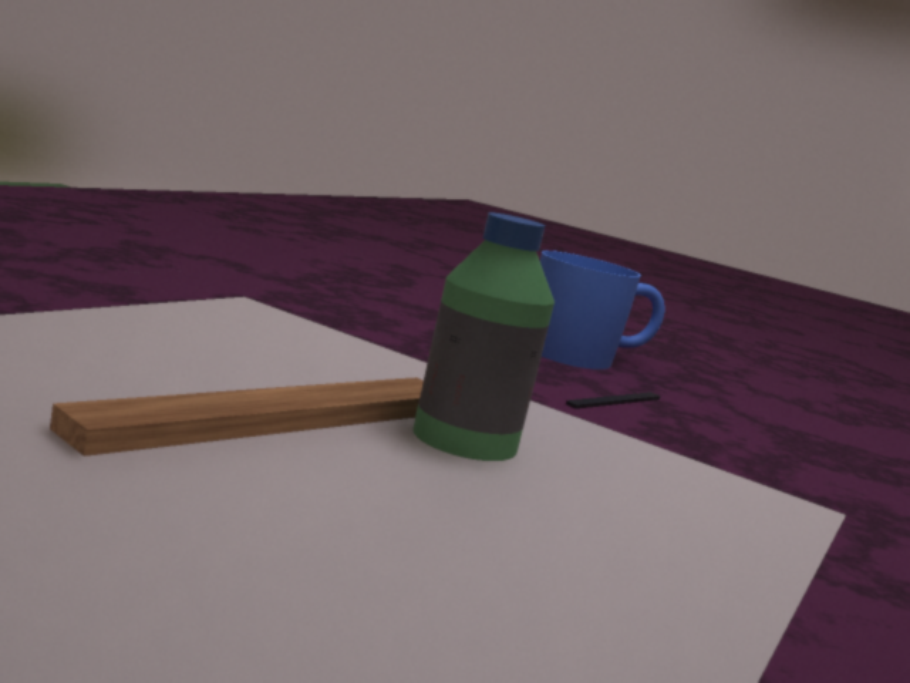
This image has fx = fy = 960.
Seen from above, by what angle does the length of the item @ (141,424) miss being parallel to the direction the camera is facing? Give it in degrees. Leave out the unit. 40
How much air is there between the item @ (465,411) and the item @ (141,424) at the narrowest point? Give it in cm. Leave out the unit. 0.6
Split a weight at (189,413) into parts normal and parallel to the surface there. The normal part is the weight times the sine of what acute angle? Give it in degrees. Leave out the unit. 88
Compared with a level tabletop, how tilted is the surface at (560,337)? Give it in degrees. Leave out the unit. 85
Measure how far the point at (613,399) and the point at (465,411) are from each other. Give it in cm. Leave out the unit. 21.1
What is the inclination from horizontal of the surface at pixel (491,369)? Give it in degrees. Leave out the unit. 90
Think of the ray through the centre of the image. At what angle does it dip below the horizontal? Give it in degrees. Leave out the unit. 13
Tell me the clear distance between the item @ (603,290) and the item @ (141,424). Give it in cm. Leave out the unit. 20.7
